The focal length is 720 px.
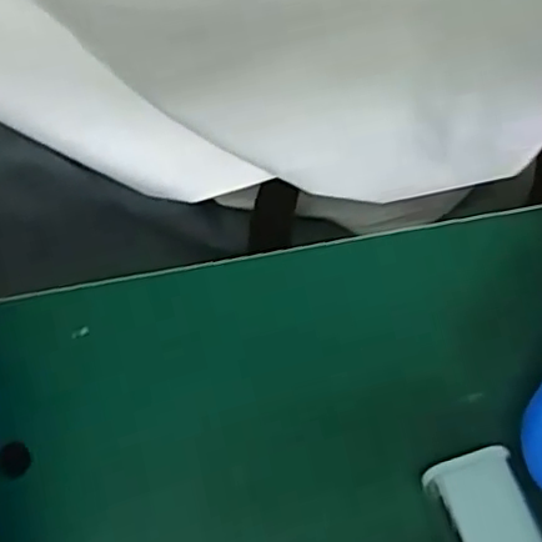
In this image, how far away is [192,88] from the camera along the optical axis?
27.3 cm

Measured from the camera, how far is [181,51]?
25.1 centimetres

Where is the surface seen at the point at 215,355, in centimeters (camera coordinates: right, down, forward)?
(-2.9, 4.7, 41.9)

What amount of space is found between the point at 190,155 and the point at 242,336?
130mm

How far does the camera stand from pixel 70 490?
392 mm

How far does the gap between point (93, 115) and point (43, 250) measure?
0.16 m

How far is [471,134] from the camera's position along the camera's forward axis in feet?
1.03

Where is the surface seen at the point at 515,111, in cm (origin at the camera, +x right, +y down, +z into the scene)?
(10.6, -6.9, 29.5)

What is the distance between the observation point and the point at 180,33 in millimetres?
241

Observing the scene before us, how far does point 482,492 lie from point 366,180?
0.508 ft

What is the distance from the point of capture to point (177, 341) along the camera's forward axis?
0.42 metres

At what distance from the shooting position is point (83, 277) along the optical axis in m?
0.44

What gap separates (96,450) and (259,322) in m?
0.11

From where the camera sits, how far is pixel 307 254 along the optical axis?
418 millimetres

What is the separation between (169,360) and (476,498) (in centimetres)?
19.1

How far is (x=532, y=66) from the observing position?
10.39 inches

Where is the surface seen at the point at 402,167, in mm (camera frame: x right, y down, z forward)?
(65, -51, 342)

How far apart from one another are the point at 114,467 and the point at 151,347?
0.212ft
